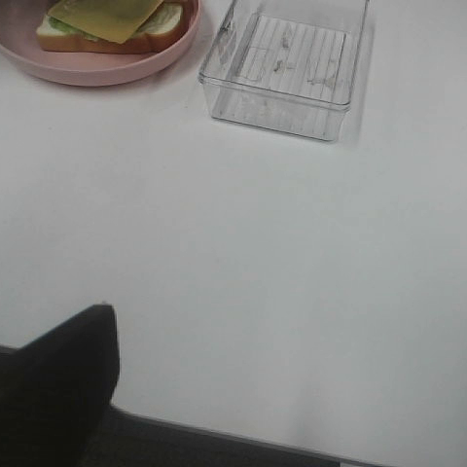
(1) What up/down adjustment of the end effector, in its own frame, centers it on the cheese slice at pixel (111, 19)? Tell me briefly.
Solution: Offset is 80 mm up.
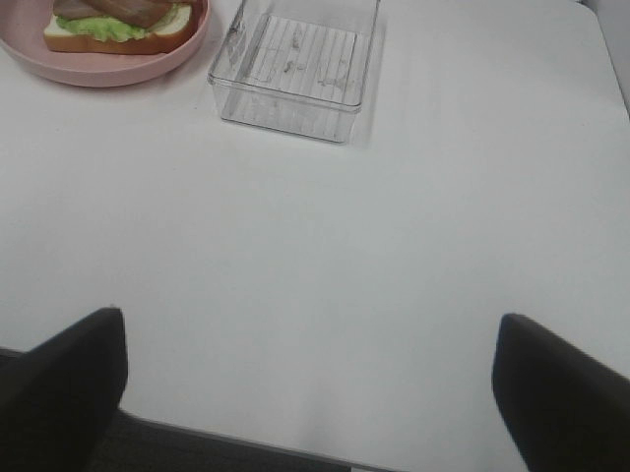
(2) What up/down adjustment of the end effector, in its own frame, centers it on the bread slice? Tell me briefly.
Solution: Offset is 64 mm up.
